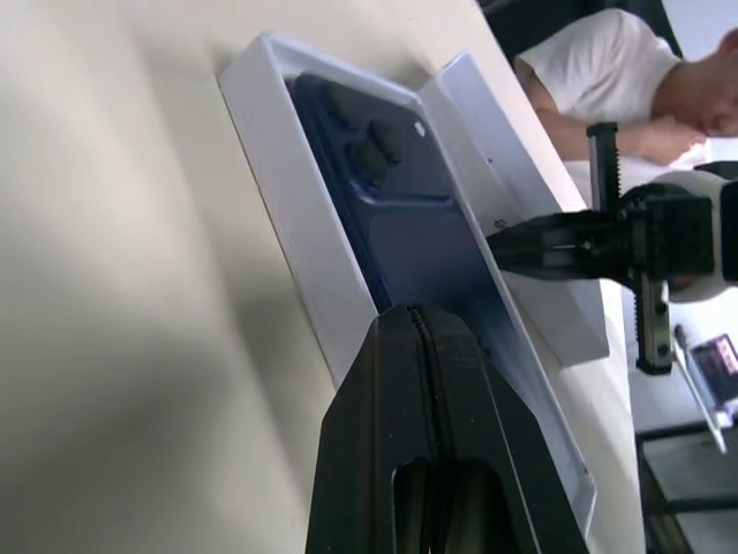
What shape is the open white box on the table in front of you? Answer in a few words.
Rectangular, long and shallow
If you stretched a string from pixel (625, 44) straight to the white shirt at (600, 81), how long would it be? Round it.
0.09 m
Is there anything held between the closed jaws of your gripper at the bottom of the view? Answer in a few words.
No, nothing between them
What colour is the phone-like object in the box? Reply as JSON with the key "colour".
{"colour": "dark blue"}
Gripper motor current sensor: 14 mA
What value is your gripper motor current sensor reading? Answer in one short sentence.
My gripper motor current sensor reads 14 mA.
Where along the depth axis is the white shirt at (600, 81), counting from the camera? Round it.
0.92 m
